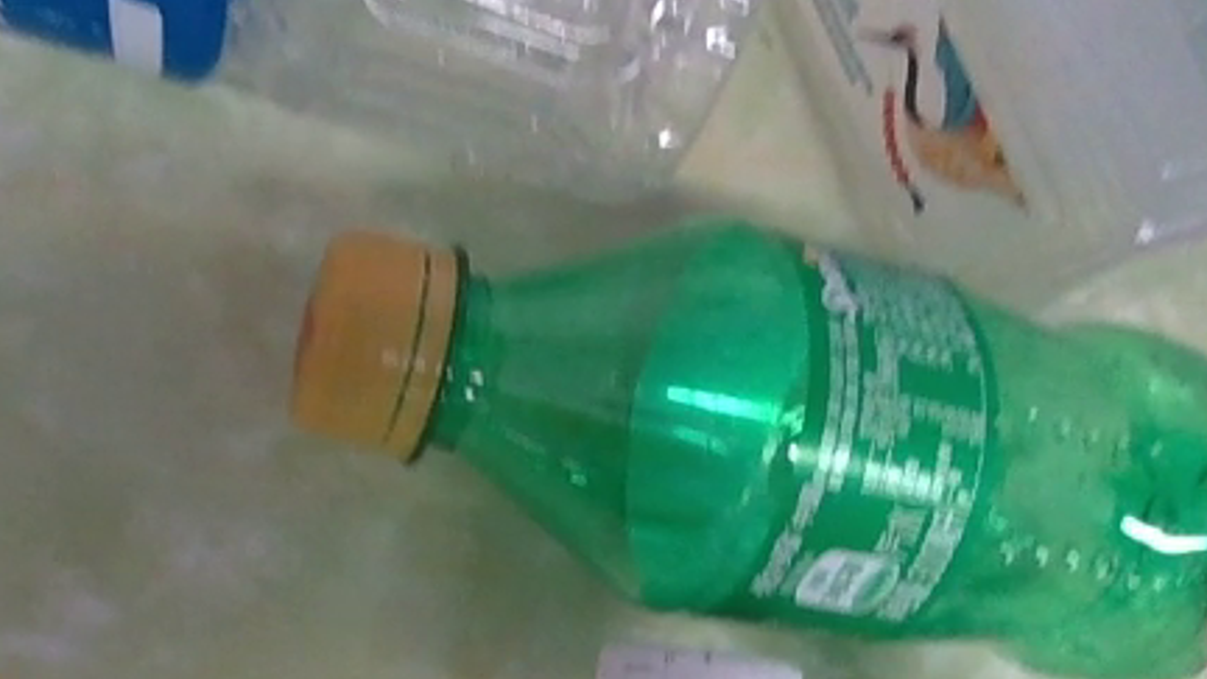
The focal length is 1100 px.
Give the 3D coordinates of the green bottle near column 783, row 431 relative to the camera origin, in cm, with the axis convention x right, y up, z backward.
(3.0, -1.4, -14.3)
